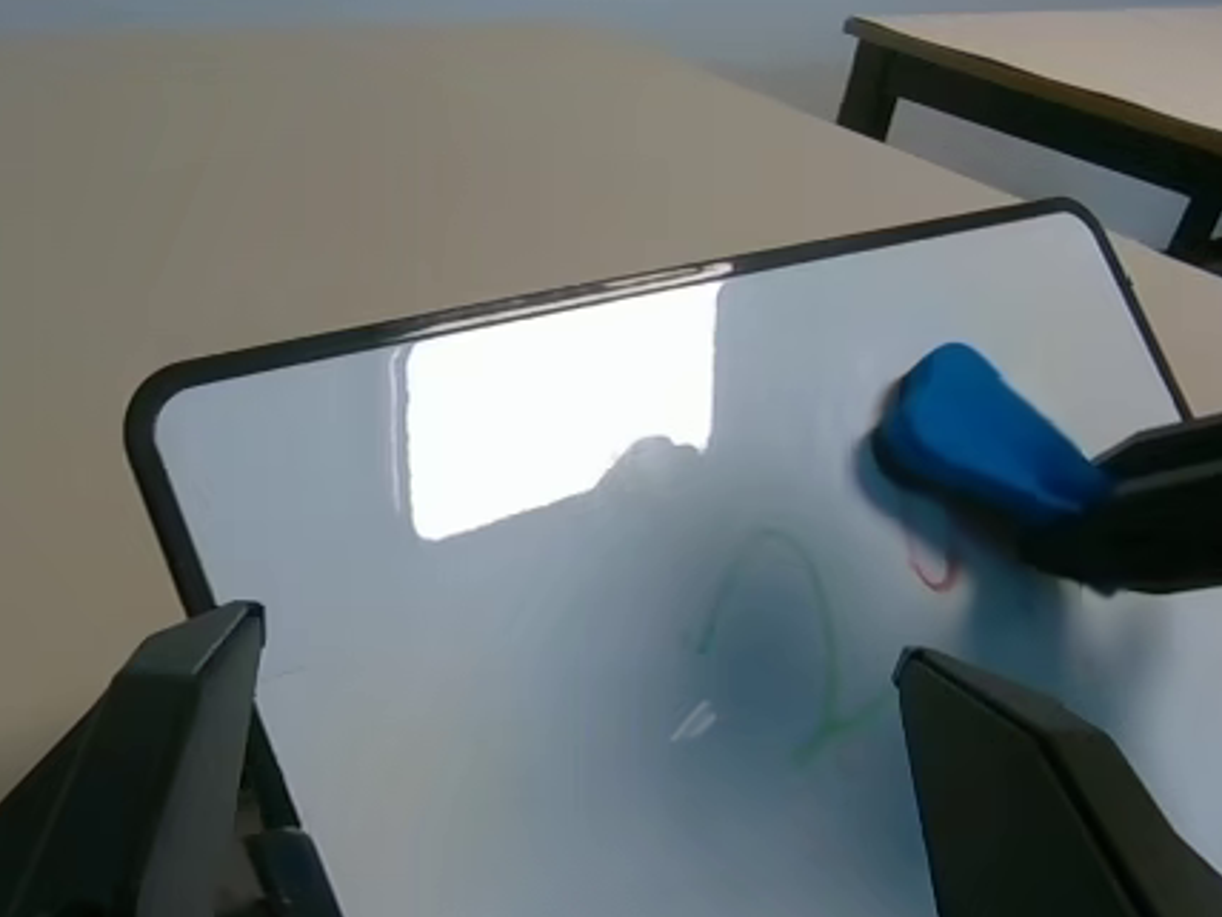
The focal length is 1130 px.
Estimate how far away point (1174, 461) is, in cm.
18.3
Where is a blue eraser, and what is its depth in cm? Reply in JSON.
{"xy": [960, 435], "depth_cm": 18.1}
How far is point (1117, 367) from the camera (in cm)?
21.2
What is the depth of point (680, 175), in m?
0.482
